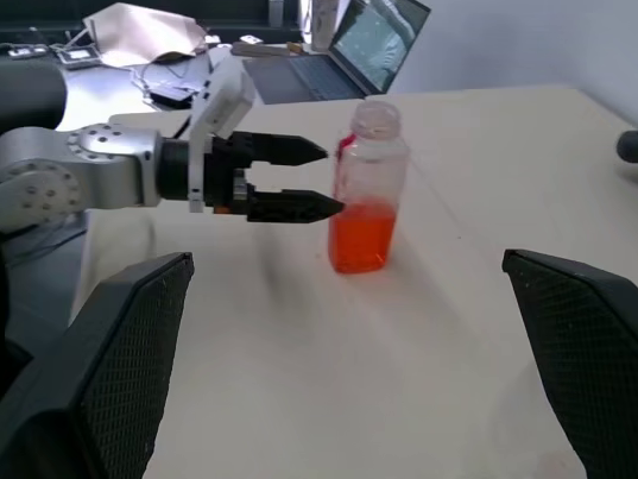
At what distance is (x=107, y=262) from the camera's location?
1.378 ft

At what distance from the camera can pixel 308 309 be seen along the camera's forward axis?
1.332 feet

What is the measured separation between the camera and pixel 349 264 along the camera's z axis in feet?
1.433

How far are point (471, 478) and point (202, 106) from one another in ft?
1.030

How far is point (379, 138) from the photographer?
353mm

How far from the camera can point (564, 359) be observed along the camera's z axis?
0.273 feet

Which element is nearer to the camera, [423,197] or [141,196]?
[141,196]

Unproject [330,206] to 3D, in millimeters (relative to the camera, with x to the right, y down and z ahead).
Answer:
(9, -27, 380)

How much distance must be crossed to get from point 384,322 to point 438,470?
0.398ft

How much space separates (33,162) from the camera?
310 mm

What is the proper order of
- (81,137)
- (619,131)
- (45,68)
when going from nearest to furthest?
(81,137) < (619,131) < (45,68)

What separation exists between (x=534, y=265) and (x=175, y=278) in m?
0.071

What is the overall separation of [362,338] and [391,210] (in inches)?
4.32

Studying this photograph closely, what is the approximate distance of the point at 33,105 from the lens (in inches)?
41.94

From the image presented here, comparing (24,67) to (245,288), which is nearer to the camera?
(245,288)

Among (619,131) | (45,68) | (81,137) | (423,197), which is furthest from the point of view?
(45,68)

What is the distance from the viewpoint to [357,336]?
15.33 inches

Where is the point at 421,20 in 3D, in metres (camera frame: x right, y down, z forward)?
(0.210, -0.450, 0.951)

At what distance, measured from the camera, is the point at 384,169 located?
37.1 cm

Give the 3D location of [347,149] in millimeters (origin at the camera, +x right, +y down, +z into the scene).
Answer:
(22, -70, 363)

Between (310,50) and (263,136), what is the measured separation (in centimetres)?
86.3

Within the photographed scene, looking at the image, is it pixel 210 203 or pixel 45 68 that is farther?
pixel 45 68

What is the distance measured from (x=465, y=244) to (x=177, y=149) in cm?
30.0
